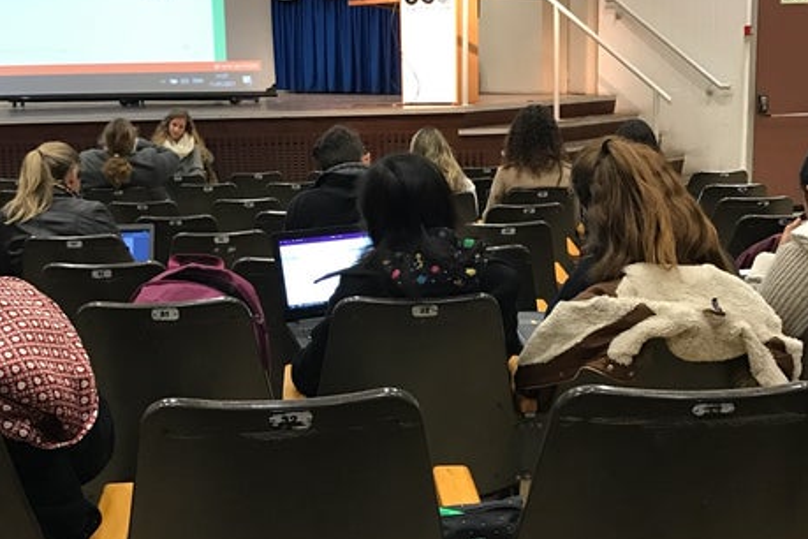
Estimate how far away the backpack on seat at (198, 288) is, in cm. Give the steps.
Edge pixels: (134, 297), (269, 367)
Actual span ≈ 38.1 cm
Span in pixels = √((269 − 134)² + (367 − 297)²) = 152 px
Focal length ≈ 1080 px
Distance from the camera = focal length × actual span / span in pixels = 1080 × 38.1 / 152 = 270.7 cm
